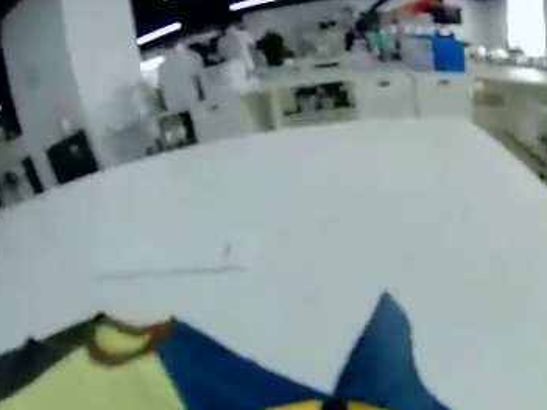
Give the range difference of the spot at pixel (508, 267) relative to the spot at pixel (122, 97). roughly -218.1 cm
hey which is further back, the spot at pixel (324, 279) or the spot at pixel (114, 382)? the spot at pixel (324, 279)
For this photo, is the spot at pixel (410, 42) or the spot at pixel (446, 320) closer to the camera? the spot at pixel (446, 320)
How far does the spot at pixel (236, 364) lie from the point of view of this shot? roughly 25.8 cm
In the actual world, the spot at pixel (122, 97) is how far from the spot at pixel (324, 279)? roughly 268.4 cm
